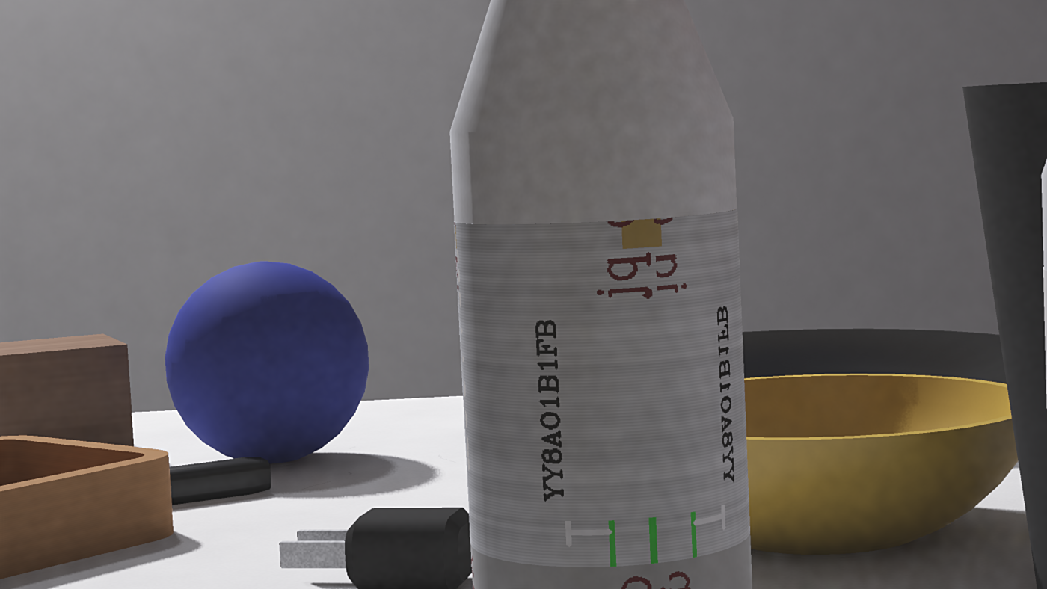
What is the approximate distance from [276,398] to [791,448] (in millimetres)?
221

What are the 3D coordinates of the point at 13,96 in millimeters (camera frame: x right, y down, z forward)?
(-842, -327, 3315)

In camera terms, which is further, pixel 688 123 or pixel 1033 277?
pixel 1033 277

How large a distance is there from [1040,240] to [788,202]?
3222mm

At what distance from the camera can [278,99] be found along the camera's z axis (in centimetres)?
340.5

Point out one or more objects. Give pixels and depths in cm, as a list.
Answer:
- bowl (870, 471): 46.1 cm
- charger (391, 549): 46.8 cm

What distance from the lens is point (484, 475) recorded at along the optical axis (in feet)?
1.115

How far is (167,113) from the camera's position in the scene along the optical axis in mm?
3369

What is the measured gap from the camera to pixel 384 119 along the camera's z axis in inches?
135.62

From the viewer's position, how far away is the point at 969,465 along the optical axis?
471 mm

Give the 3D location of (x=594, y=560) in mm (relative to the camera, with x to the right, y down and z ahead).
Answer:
(12, 44, 329)

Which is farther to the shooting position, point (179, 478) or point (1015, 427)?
point (179, 478)

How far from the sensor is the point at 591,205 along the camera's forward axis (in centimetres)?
32.4

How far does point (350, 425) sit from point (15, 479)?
16.7cm

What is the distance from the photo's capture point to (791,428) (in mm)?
561

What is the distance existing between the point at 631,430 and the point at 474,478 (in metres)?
0.032

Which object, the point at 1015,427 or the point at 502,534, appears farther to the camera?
the point at 1015,427

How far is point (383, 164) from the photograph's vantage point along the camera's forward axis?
3450mm
